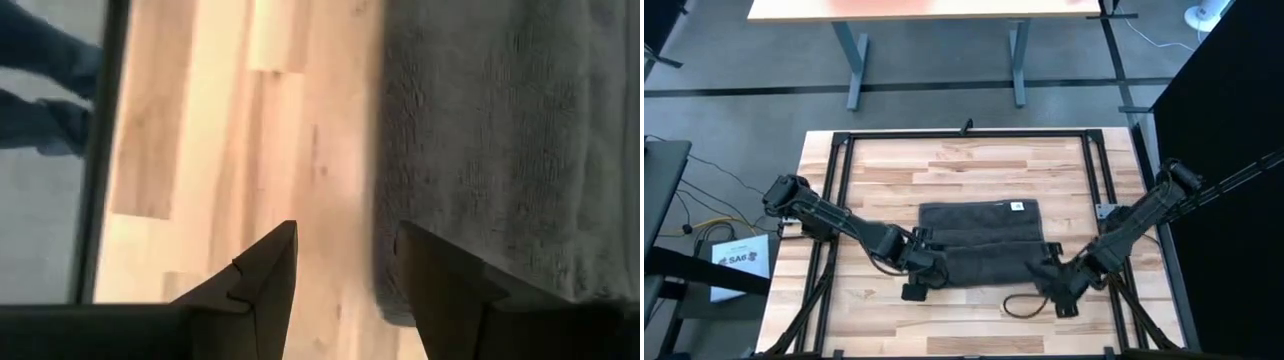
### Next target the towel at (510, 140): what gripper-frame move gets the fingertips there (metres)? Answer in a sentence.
The end effector reaches the towel at (510, 140) with its fingertips after moving 0.128 m to the right, 0.002 m up and 0.132 m forward.

